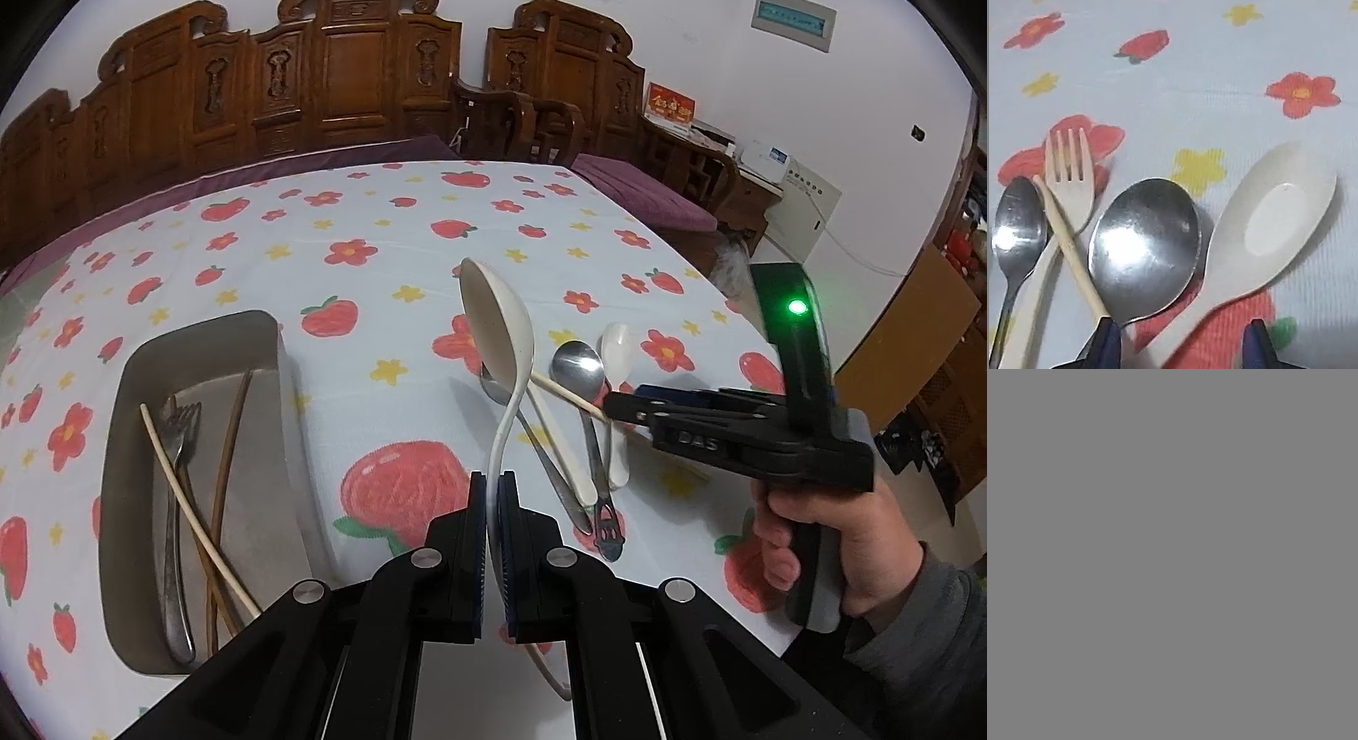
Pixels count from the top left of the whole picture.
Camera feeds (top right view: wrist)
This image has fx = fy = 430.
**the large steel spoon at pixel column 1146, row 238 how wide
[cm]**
4.4 cm

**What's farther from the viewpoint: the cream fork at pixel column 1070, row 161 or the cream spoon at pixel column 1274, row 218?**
the cream fork

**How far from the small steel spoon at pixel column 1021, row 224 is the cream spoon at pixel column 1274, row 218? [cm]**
10.0 cm

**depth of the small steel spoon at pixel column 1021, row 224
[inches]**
6.6 in

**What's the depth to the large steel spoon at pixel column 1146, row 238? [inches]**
5.6 in

